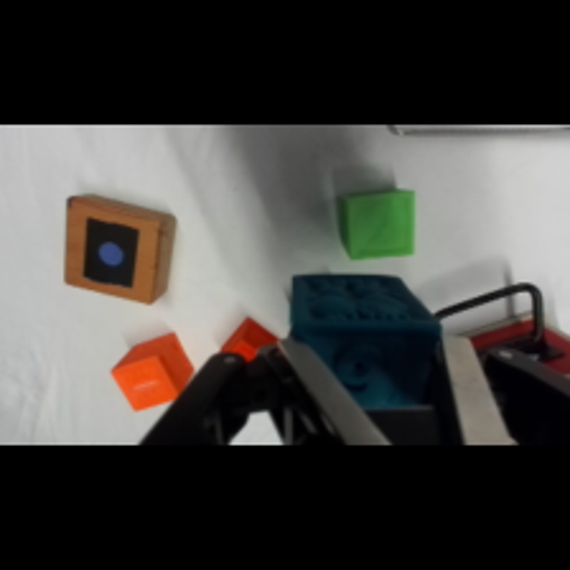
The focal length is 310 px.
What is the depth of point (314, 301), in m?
0.13
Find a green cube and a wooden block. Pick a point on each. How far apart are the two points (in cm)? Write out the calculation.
Green cube: pixel (380, 225), depth ~ 26.6 cm
Wooden block: pixel (115, 248), depth ~ 29.0 cm
Offset in the image plane ~ 24.2 cm
Depth offset = 29.0 - 26.6 = 2.4 cm
Straight-line distance = sqrt(offset in the image plane**2 + depth offset**2) = sqrt(24.2**2 + 2.4**2) = 24.3 cm
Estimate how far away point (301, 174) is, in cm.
30.0
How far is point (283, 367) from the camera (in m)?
0.10
